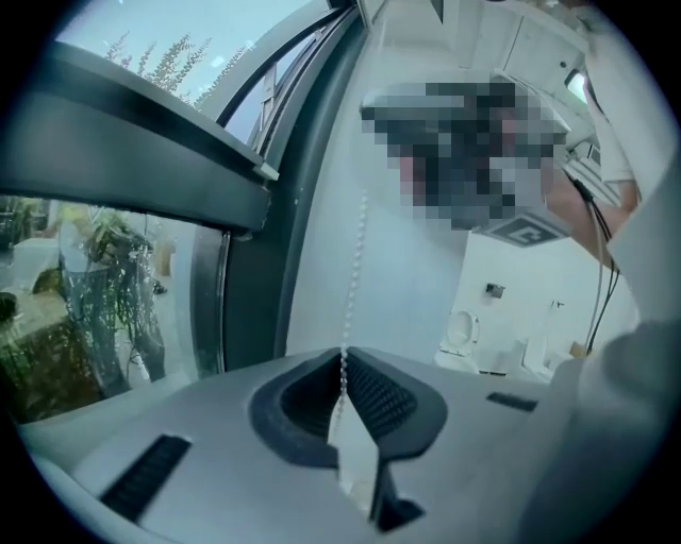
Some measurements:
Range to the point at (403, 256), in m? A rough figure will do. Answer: 0.21 metres
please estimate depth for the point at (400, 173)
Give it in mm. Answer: 201 millimetres
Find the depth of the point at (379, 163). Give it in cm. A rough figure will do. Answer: 21 centimetres
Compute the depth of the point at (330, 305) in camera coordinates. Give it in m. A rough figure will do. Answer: 0.24 metres
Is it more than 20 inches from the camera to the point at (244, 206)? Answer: no
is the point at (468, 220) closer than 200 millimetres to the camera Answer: yes
